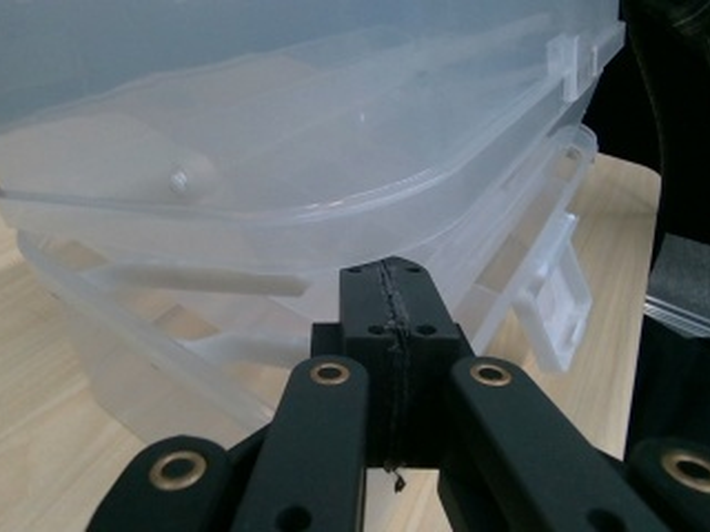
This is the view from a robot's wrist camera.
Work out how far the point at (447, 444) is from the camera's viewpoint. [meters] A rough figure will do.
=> approx. 0.08 m
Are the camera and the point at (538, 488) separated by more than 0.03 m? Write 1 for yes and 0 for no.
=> 1
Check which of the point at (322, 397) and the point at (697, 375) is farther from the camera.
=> the point at (697, 375)
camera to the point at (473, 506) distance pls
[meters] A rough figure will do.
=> approx. 0.07 m
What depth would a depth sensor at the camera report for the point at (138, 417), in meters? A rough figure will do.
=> approx. 0.22 m
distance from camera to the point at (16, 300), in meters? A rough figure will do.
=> approx. 0.29 m
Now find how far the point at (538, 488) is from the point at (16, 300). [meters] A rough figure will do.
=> approx. 0.33 m
